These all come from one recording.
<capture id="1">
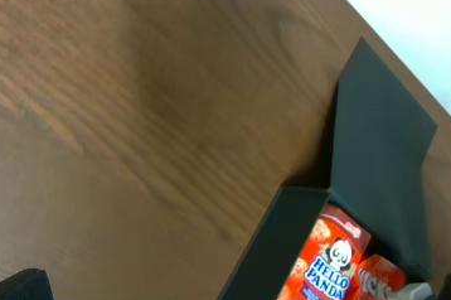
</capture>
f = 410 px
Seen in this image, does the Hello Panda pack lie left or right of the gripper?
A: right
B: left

A

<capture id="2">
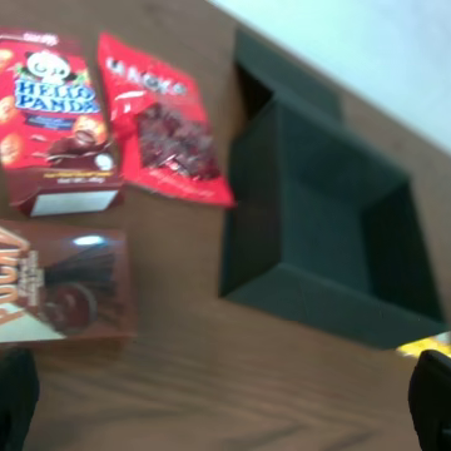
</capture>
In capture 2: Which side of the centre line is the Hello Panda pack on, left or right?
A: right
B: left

B

